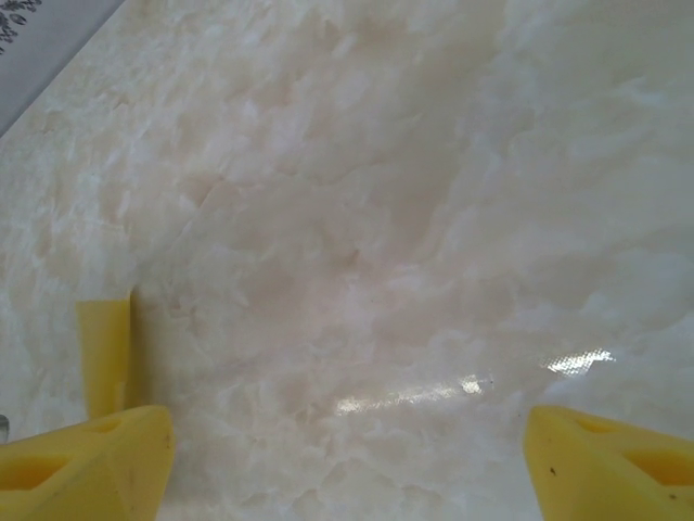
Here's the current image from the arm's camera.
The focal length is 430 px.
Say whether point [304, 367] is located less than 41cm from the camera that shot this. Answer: Yes
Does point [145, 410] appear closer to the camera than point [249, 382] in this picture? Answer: Yes
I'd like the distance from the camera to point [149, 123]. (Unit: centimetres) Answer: 36.3cm
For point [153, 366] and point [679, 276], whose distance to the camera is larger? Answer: Point [153, 366]
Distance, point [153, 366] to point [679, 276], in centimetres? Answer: 31.6cm
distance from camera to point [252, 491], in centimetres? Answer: 24.6cm
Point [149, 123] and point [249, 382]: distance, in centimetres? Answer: 24.5cm
